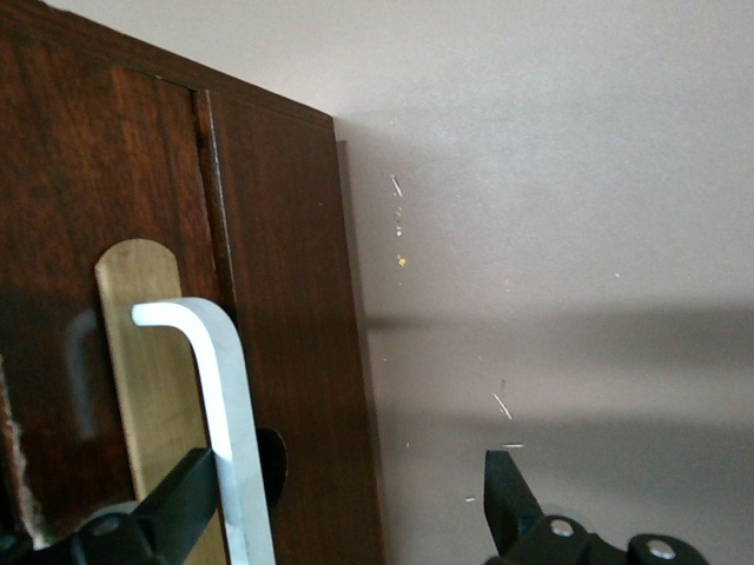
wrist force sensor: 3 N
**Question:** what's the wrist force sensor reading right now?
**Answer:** 3 N

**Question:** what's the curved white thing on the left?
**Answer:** a handle

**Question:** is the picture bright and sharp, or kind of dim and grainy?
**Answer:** it's fairly dim and a bit grainy, with soft shadows on the right side.

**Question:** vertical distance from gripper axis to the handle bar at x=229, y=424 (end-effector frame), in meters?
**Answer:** In the gripper frame, the handle bar at x=229, y=424's up/down displacement from the approach line is 0.022 m up.

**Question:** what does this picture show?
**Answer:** a dark brown wooden door with a white handle on a brass-coloured plate, next to a scuffed pale wall, with black gripper parts at the bottom.

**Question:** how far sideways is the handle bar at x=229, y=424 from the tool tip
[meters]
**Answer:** Seen from the wrist camera, the handle bar at x=229, y=424 is offset from the fingertips by 0.036 m left.

